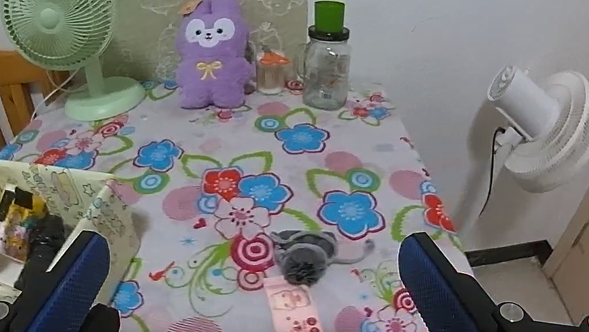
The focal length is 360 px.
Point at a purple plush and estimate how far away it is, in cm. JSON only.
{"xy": [211, 53], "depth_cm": 61.8}
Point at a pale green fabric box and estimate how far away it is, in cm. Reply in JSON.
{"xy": [108, 213], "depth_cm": 29.8}
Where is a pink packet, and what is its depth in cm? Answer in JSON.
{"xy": [294, 320], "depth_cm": 27.7}
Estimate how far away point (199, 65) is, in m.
0.621
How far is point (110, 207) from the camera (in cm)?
30.2
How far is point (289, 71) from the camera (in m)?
0.737
